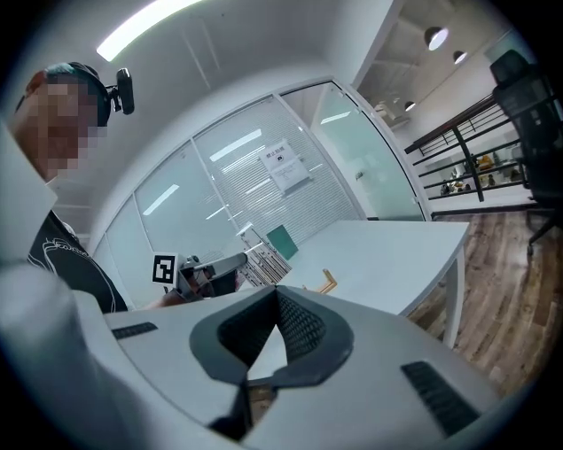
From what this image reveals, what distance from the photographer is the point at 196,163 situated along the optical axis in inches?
48.84

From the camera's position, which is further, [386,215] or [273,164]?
[386,215]

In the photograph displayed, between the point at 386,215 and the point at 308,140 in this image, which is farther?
the point at 386,215

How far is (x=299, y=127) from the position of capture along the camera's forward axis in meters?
1.23

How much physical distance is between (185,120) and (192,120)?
12.8 centimetres

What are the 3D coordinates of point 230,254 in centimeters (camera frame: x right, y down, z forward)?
(-11.0, 6.5, 27.9)

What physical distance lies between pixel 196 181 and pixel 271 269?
142.3 cm

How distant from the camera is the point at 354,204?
1.23m

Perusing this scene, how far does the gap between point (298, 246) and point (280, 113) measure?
1446 millimetres

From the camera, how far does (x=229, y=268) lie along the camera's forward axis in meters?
0.25

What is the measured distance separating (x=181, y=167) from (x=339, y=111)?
203.6 cm

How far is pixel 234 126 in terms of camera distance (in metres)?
1.24

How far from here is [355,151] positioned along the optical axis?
1.52 meters

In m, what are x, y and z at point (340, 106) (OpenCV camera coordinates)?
(0.775, -1.530, 1.307)

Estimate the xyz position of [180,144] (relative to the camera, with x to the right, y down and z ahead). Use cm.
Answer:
(-119.5, -94.6, 121.0)

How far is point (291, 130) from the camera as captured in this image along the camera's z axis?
4.045 feet

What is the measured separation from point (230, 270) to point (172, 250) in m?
1.52

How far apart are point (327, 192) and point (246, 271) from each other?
1.18 metres

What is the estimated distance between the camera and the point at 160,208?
1.24 meters

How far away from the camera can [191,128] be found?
1.25 meters

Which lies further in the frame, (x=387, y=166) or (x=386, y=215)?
(x=386, y=215)
